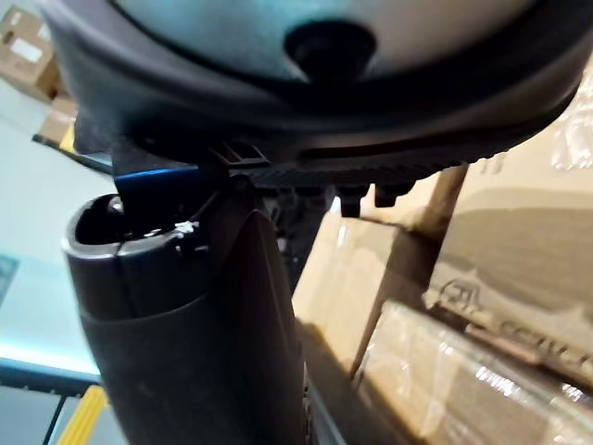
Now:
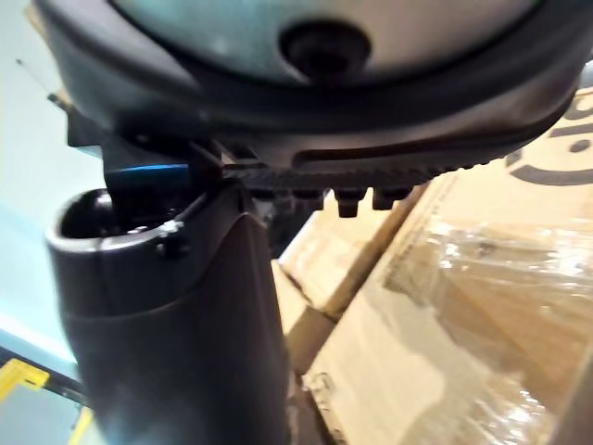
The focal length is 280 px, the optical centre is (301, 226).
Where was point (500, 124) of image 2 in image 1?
on the gripper
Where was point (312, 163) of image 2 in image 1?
on the gripper
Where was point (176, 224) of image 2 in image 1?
moved
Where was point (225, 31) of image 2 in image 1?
moved
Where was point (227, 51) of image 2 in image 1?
moved
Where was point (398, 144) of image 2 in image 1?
on the gripper
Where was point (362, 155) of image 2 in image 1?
on the gripper
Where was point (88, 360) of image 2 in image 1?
on the gripper
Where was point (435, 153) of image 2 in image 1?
on the gripper
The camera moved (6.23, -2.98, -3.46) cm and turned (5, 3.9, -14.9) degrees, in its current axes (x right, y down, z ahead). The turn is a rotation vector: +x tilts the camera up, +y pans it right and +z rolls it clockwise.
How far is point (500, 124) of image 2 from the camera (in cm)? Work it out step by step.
In image 1: it moves with the camera, so can't triangulate
Depth by eye ~ 5.7 cm
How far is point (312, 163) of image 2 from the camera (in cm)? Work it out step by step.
In image 1: it moves with the camera, so can't triangulate
Depth by eye ~ 6.5 cm
